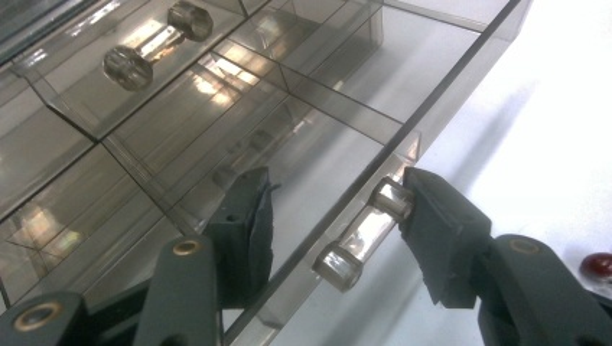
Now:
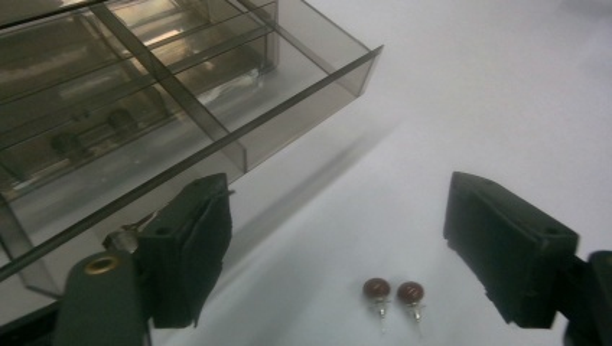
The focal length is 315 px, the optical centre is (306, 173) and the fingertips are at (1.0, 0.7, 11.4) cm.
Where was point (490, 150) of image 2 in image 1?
out of view
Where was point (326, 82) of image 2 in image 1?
[483, 40]
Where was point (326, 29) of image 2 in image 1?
out of view
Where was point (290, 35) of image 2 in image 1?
[405, 3]
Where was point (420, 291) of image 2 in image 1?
out of view
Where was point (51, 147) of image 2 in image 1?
[214, 183]
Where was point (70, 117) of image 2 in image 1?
[226, 151]
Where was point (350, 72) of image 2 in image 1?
[504, 20]
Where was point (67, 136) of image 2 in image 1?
[223, 169]
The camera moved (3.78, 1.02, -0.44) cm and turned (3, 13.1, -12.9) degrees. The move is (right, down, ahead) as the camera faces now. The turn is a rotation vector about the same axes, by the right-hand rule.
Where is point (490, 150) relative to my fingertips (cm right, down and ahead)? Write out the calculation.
In image 1: out of view, so can't triangulate
Depth by eye ≈ 19.4 cm
Right of the camera = (x - centre x) * depth / focal length = (490 - 306) * 19.4 / 315 = 11.3 cm
Down from the camera = (y - centre y) * depth / focal length = (150 - 173) * 19.4 / 315 = -1.4 cm
From the fingertips = (right, down, depth) - fingertips = (11.3, -1.4, 19.4) - (1.0, 0.7, 11.4) = (10.3, -2.1, 8.0) cm
Would the fingertips close on that exact spot? no
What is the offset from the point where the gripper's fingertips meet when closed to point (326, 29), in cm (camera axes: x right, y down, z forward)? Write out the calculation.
In image 1: out of view, so can't triangulate
Depth by eye ≈ 15.0 cm
Right of the camera = (x - centre x) * depth / focal length = (326 - 306) * 15.0 / 315 = 1.0 cm
Down from the camera = (y - centre y) * depth / focal length = (29 - 173) * 15.0 / 315 = -6.9 cm
From the fingertips = (right, down, depth) - fingertips = (1.0, -6.9, 15.0) - (1.0, 0.7, 11.4) = (0.0, -7.6, 3.6) cm
Would the fingertips close on that exact spot? no
